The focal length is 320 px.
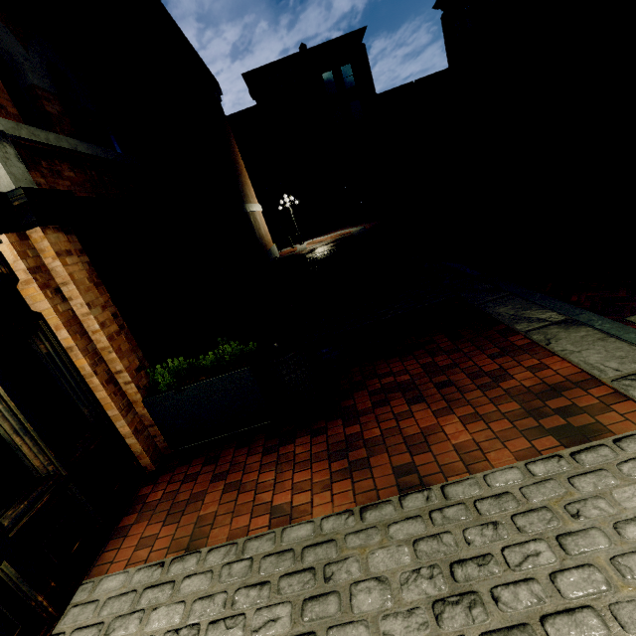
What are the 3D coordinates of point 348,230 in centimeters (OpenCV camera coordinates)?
(227, -659, 2381)

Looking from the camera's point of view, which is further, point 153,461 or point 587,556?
point 153,461

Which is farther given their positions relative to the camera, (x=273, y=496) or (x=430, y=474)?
(x=273, y=496)

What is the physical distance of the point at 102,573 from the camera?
2.89m

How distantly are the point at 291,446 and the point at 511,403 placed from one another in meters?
2.36

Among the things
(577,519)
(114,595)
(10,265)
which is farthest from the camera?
(10,265)

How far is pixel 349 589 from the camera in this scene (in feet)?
6.96

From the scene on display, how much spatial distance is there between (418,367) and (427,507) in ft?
6.73

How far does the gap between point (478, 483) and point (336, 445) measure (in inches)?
55.5

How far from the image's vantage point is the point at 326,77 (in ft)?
97.5

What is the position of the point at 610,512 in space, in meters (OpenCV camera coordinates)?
(1.89, 1.25, 2.05)

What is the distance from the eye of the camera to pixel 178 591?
8.14 ft

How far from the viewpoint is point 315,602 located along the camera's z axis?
2.12 m

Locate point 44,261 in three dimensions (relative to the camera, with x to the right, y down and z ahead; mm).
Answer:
(-2963, -608, 3441)

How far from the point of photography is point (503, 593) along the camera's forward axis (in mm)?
1852

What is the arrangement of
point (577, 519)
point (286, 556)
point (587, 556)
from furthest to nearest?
point (286, 556), point (577, 519), point (587, 556)

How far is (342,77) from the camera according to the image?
97.3 feet

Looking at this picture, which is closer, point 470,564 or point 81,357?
point 470,564

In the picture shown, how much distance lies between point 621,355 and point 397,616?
3.29 metres

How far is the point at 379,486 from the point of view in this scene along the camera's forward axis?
9.17ft

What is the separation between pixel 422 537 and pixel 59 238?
4563mm

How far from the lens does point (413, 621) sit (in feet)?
6.12

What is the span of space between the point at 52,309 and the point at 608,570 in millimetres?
4957
